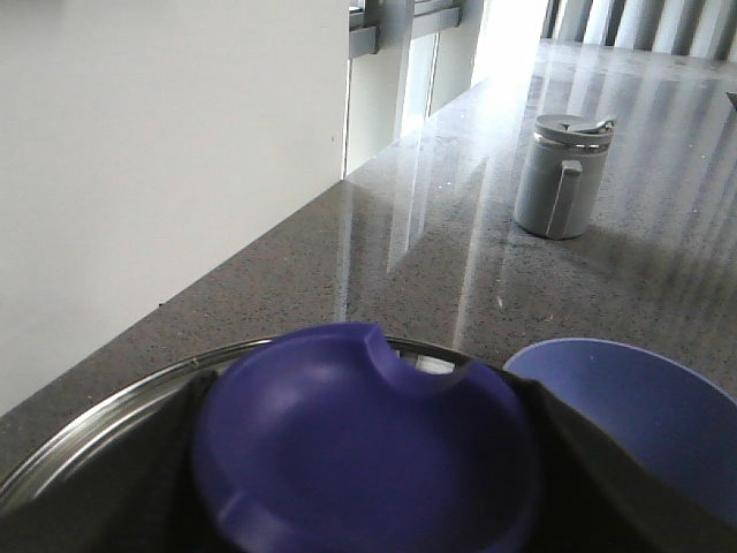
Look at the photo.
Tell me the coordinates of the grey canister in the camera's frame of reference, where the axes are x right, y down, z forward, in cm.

(21.2, -11.0, 60.3)

